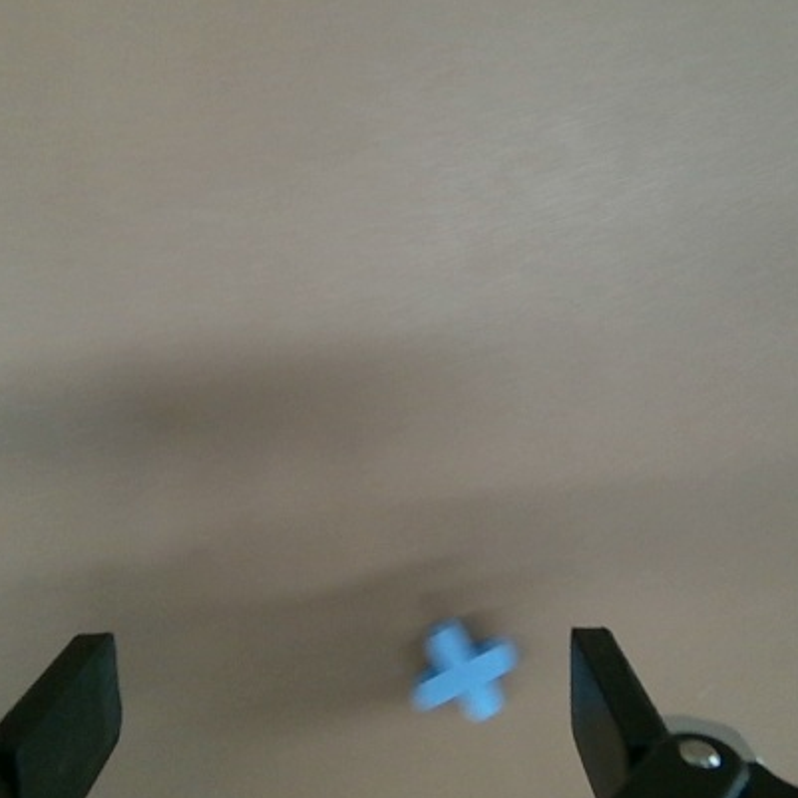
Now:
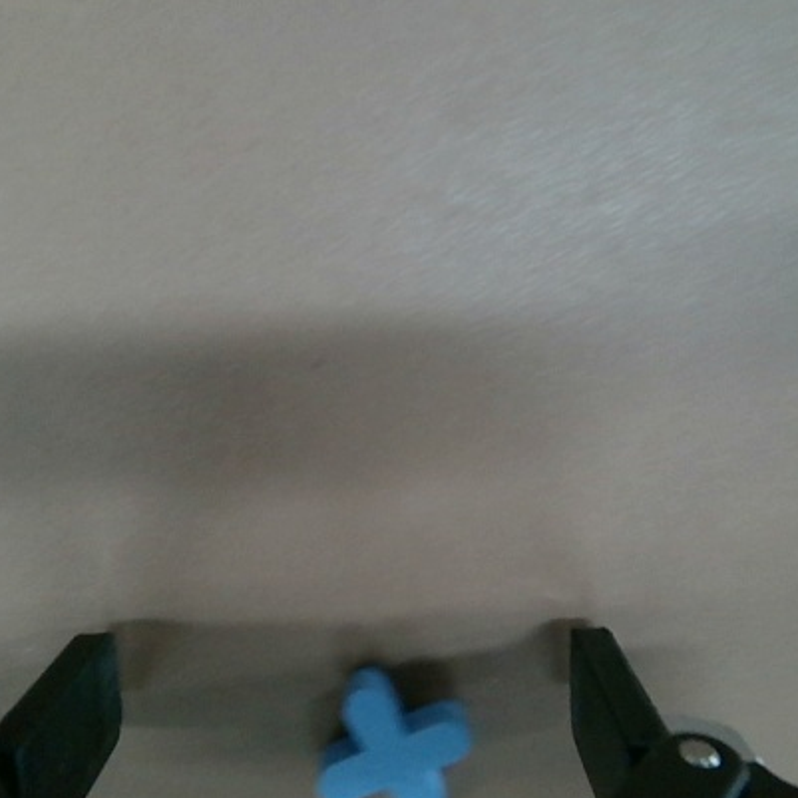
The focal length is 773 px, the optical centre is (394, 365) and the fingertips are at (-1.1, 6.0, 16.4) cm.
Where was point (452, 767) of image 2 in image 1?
[506, 675]
